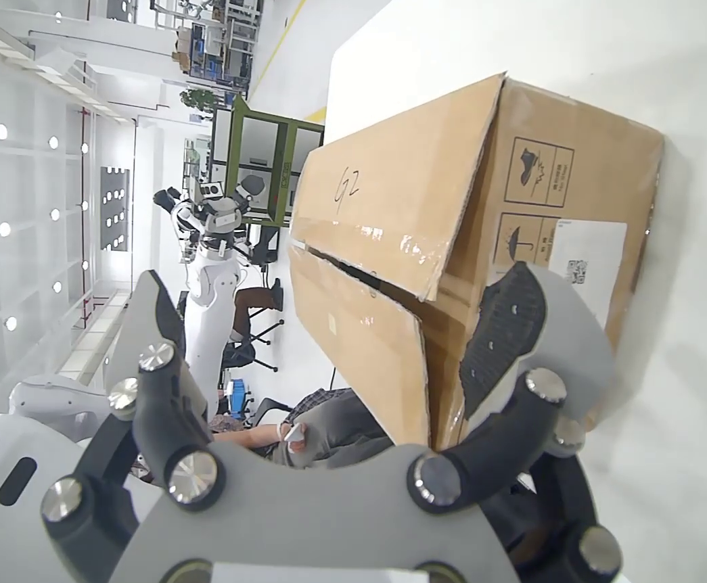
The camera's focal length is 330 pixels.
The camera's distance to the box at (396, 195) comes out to 0.20 metres.
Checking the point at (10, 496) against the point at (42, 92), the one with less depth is the point at (10, 496).
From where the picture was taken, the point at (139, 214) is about 5.63 metres away.
